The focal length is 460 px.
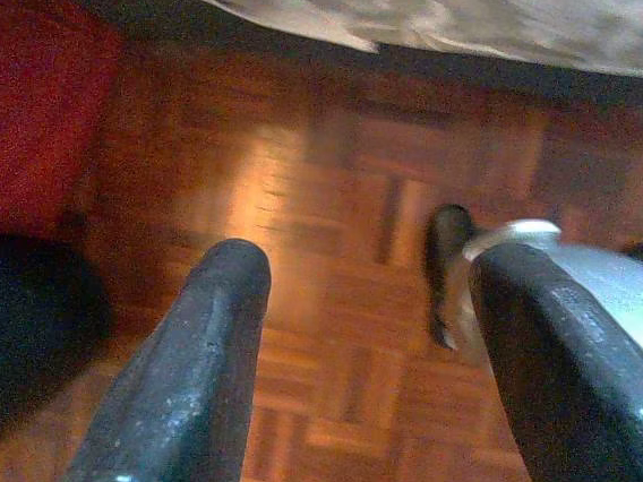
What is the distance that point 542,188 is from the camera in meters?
0.612

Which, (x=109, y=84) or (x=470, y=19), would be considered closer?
(x=470, y=19)

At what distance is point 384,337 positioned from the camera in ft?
2.165

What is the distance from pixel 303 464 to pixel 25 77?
0.648 meters

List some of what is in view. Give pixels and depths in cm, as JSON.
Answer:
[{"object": "parquet floor", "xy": [313, 341], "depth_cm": 67.8}]

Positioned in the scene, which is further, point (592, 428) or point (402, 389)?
point (402, 389)

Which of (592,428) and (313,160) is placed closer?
(592,428)

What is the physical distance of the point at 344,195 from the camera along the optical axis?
64.0cm

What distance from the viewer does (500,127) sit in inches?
23.79

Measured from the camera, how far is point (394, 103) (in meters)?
0.612

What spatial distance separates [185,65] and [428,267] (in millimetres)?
435

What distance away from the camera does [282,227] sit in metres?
0.659

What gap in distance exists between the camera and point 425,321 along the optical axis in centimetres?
64.9

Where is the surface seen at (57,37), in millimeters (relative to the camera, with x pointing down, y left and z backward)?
(-235, 305, -535)

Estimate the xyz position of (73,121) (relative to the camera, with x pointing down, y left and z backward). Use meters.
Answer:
(-0.157, 0.326, -0.609)

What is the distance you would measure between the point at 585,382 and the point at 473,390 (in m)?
0.653

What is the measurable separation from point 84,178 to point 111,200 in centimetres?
5.2

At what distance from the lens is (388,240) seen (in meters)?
0.640
